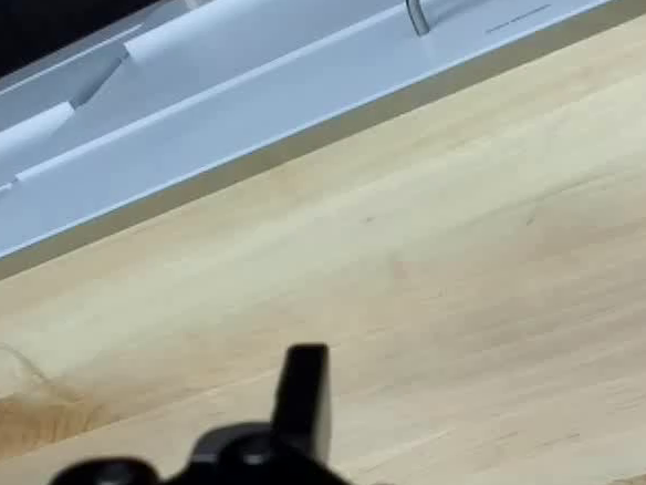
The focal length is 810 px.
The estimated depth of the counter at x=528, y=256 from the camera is forty-one centimetres.
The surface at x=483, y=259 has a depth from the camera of forty-two centimetres.
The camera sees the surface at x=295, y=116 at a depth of forty-three centimetres.
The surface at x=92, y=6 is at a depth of one hundred twenty-six centimetres.
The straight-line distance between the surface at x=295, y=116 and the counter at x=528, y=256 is fourteen centimetres.
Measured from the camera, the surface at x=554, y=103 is thirty-seven centimetres away.
